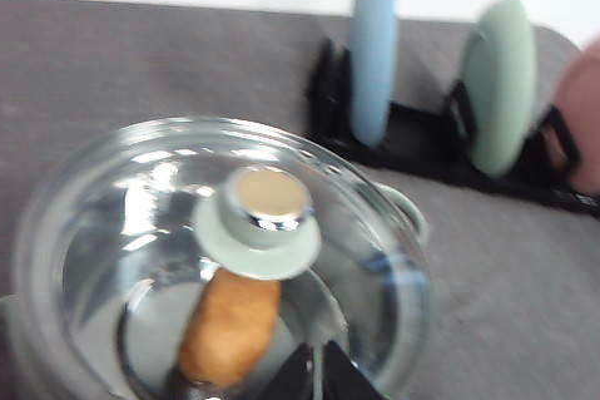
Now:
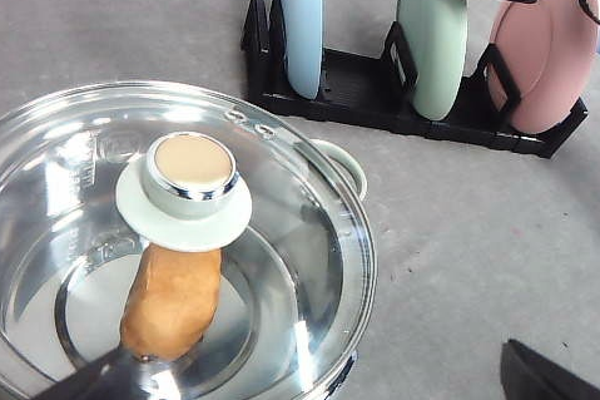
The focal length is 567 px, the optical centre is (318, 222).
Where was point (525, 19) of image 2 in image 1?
[590, 83]
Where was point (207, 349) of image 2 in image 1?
[255, 381]
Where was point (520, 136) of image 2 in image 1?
[576, 195]
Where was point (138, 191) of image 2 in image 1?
[214, 217]
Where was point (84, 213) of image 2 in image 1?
[154, 239]
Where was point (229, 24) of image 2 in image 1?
[298, 74]
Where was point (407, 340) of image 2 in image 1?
[454, 392]
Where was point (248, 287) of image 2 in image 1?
[299, 325]
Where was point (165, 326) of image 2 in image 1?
[223, 353]
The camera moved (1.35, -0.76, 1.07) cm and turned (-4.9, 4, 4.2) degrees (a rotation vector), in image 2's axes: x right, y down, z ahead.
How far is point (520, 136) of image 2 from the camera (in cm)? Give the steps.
Match in image 1: (576, 195)
Lens distortion: small
Without the rotation = (576, 195) rotated by (4.9, -4, -4.2) degrees = (527, 130)
Disparity in x = 527 - 520 = 7 px, too small to triangulate
Estimated depth ≈ 72.4 cm
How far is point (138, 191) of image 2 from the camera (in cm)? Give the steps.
Match in image 1: (214, 217)
Lens distortion: small
Without the rotation = (214, 217) rotated by (4.9, -4, -4.2) degrees = (170, 177)
Disparity in x = 170 - 138 = 32 px
Pixels from centre = 170 - 318 = -148 px
Depth = (focal length * move right - pixels from centre * move ahead) / disparity = (567 * 1.35 - (-148) * 1.07) / 32 = (765.45 - (-158.36)) / 32 = 923.81 / 32 = 28.9 cm
